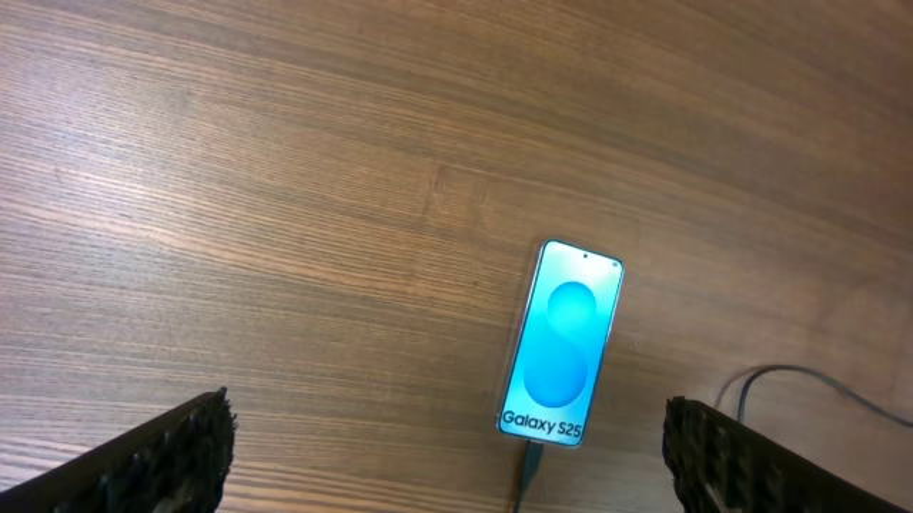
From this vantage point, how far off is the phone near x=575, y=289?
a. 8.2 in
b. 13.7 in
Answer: b
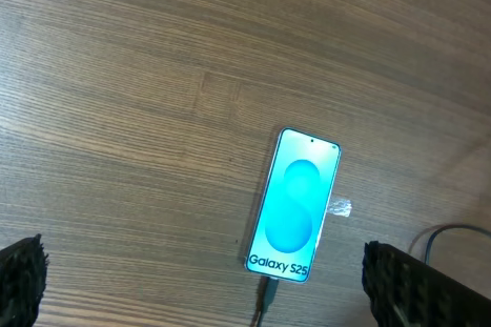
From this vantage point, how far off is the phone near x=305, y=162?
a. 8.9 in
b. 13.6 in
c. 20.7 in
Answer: b
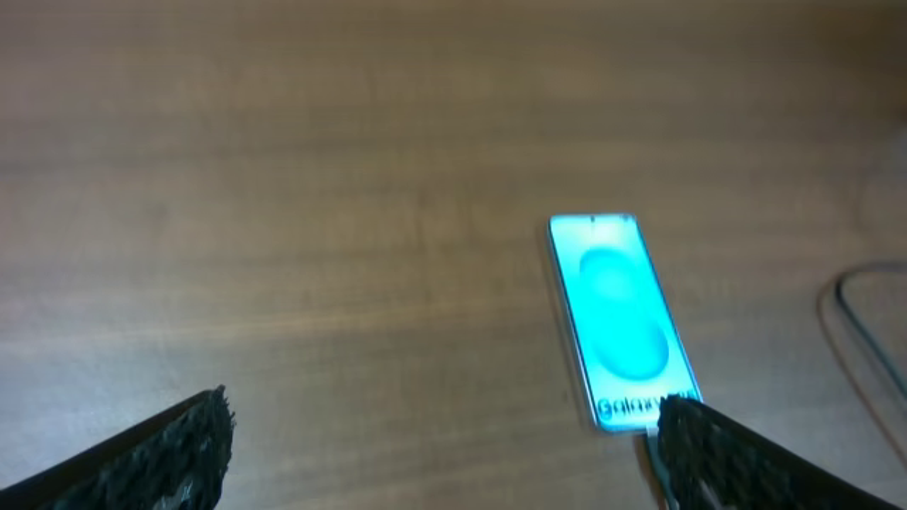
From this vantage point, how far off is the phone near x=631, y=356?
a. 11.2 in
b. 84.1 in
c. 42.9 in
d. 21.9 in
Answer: a
